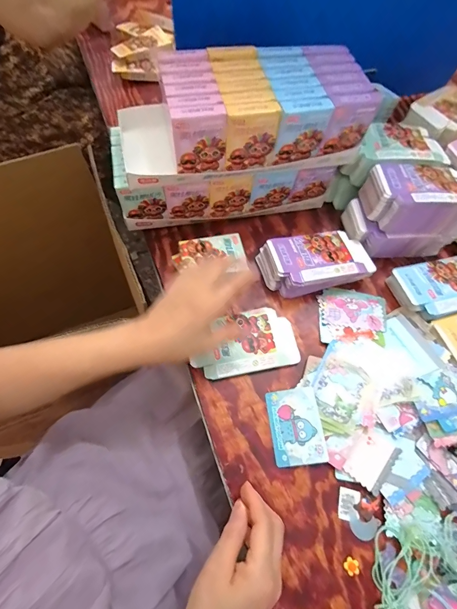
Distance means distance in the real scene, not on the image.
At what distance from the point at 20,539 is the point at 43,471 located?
7.64 inches

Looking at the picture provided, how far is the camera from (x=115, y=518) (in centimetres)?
34.3

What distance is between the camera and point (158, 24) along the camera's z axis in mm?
726

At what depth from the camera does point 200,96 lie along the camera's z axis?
1.224 ft

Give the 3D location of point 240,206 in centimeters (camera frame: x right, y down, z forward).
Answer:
(2.0, -16.0, 50.9)

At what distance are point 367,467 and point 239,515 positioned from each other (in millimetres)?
168

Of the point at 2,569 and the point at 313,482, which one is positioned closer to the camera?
the point at 2,569

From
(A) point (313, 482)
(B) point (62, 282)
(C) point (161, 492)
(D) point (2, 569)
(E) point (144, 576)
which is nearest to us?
(D) point (2, 569)

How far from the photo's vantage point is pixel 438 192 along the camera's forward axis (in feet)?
1.43

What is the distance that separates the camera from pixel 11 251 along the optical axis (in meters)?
0.68

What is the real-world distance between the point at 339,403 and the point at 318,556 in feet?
0.55

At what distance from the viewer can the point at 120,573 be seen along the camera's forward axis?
0.978 feet

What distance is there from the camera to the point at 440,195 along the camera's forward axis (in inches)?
17.09

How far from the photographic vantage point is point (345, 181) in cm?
52.0

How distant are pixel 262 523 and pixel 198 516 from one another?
16.9 cm

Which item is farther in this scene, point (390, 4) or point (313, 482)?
point (390, 4)

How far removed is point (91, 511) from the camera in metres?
0.33

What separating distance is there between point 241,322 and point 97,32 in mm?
827

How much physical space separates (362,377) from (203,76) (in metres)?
0.43

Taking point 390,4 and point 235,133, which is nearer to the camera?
point 235,133

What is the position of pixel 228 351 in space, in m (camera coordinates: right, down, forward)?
(0.000, 0.064, 0.430)

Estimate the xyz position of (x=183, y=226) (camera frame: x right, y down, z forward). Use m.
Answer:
(-0.075, -0.130, 0.523)

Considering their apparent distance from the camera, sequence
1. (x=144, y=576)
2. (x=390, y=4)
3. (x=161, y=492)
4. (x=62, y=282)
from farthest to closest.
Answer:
(x=62, y=282) > (x=390, y=4) > (x=161, y=492) > (x=144, y=576)
